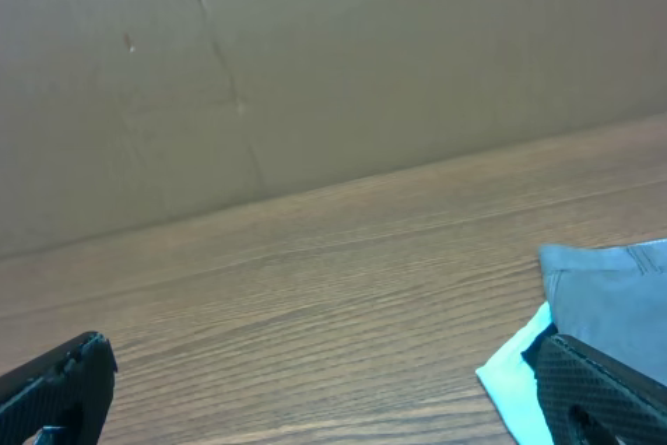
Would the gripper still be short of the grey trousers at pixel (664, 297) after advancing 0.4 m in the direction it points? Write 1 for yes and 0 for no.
0
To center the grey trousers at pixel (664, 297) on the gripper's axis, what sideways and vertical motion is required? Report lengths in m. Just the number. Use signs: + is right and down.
[0.222, 0.114]
